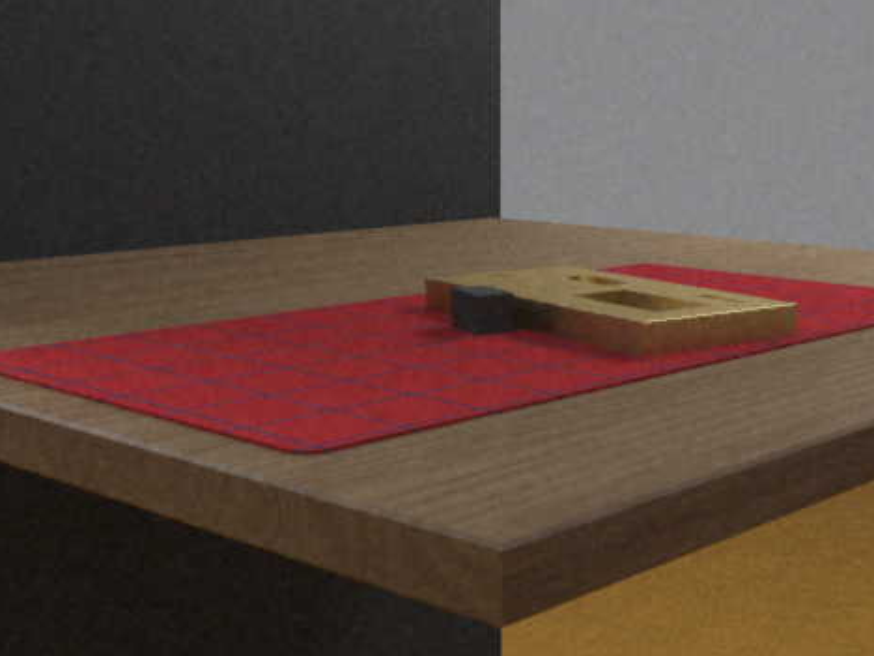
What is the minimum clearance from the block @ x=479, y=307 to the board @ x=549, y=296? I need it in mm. 4 millimetres.
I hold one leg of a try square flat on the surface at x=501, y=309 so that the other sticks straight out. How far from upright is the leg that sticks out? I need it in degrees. 90 deg.
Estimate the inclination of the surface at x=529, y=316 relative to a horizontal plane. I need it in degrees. 90 deg.
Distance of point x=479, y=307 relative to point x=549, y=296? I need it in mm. 48 millimetres.
